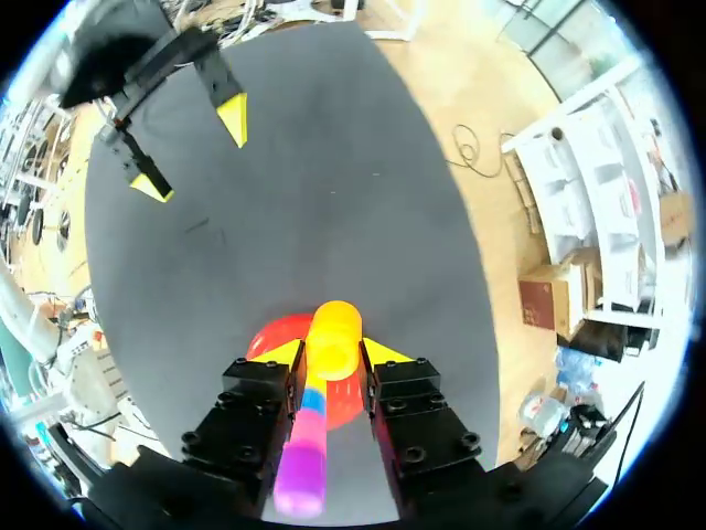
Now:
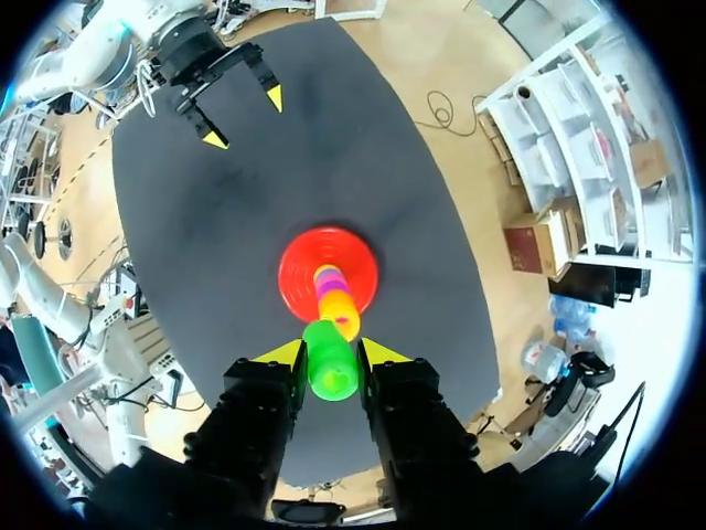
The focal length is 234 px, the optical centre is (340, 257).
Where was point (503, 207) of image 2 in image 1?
[521, 256]
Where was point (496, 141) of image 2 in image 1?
[521, 185]
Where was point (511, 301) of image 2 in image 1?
[517, 356]
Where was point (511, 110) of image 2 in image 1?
[540, 153]
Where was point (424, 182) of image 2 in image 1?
[456, 258]
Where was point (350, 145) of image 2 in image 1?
[363, 197]
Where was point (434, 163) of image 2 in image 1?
[471, 231]
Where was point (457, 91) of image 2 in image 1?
[484, 126]
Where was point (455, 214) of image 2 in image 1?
[486, 300]
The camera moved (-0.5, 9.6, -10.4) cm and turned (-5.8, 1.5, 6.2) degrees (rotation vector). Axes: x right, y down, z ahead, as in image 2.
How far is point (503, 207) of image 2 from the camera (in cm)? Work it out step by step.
In image 1: (521, 256)
Lens distortion: too large to triangulate
Depth by eye ~ 120.7 cm
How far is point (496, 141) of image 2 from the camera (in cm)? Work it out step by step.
In image 1: (521, 185)
Lens distortion: too large to triangulate
Depth by eye ~ 115.8 cm
